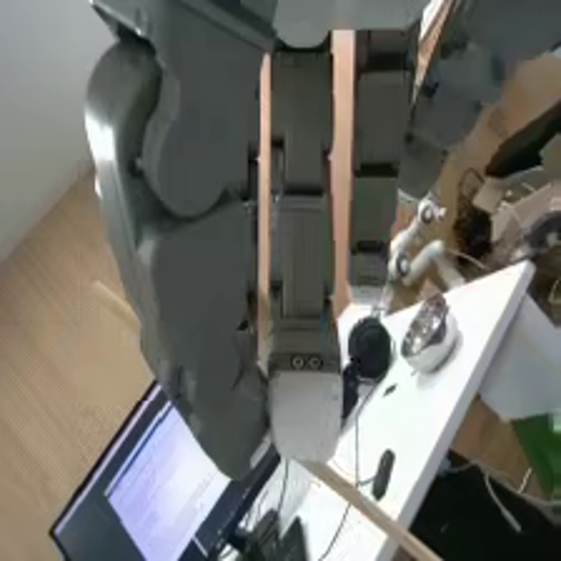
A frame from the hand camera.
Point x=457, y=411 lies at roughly 20.1in from the camera.
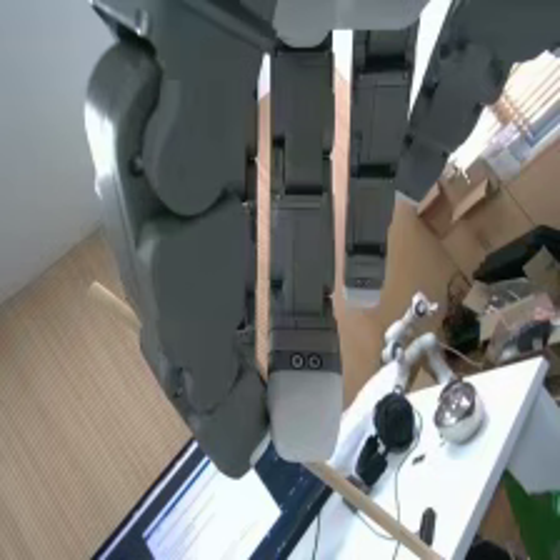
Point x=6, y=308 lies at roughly 92.0in from the camera.
